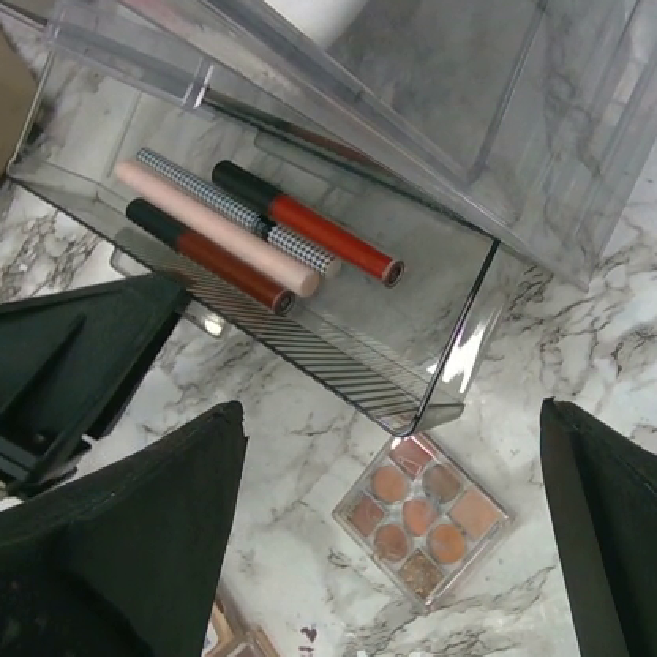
- If y increases upward from the bottom of the image, is the y of the small square eyeshadow palette located at (425,523) minus the y of the thin black-and-white houndstooth pencil located at (195,185) negative or positive?
- Negative.
- After applying np.flipud to the image, which would appear lower, the thin black-and-white houndstooth pencil located at (195,185) or the small square eyeshadow palette located at (425,523)?
- The thin black-and-white houndstooth pencil.
- Which way does the thin black-and-white houndstooth pencil located at (195,185) travel if it's shoved outward, away from the photo's middle, right or left?
- Left.
